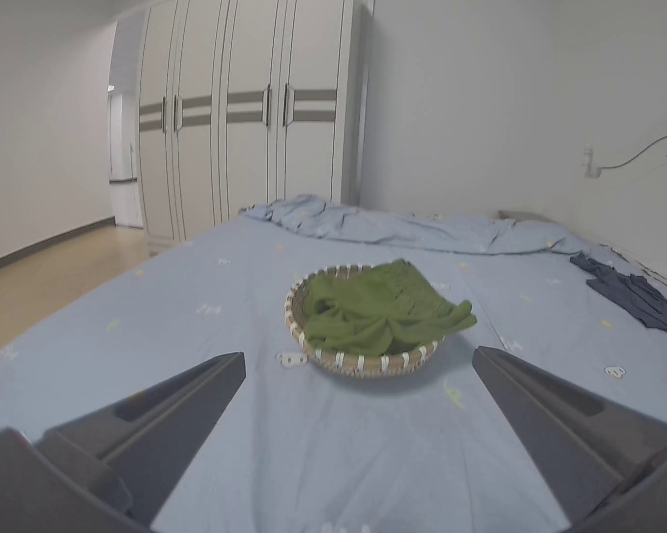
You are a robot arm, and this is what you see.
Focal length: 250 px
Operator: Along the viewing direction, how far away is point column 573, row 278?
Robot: Somewhere near 638 millimetres.
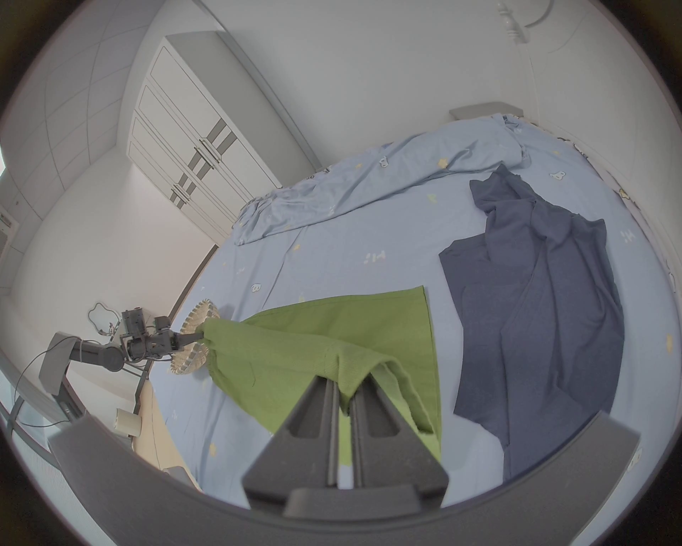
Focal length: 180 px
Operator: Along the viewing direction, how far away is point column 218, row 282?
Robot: Somewhere near 807 millimetres.
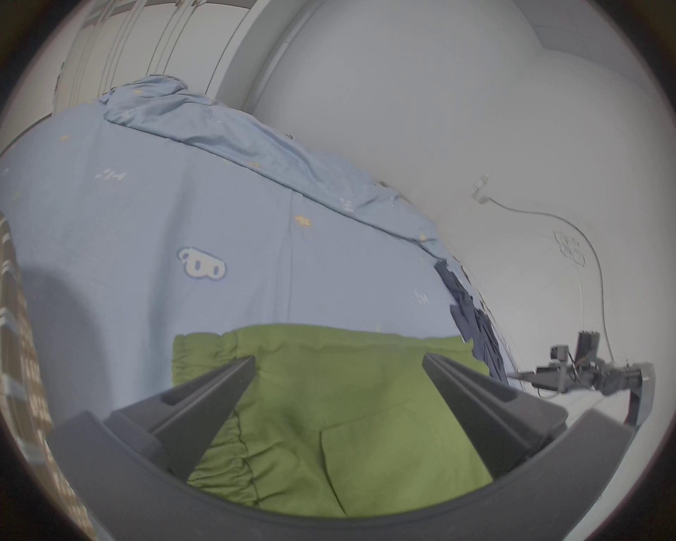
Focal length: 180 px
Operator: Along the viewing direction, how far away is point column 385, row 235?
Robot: Somewhere near 523 millimetres.
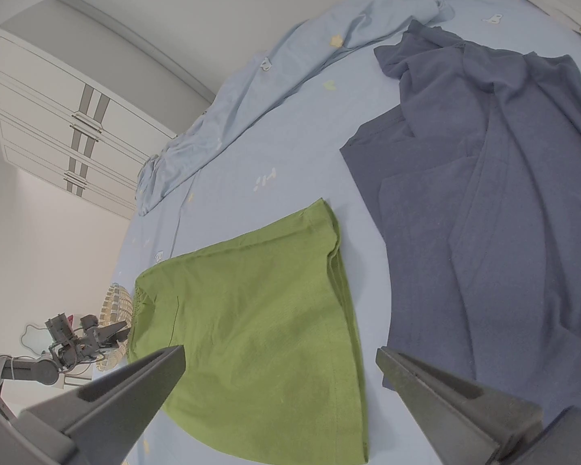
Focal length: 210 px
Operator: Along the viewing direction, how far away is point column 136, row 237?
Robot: Somewhere near 839 millimetres.
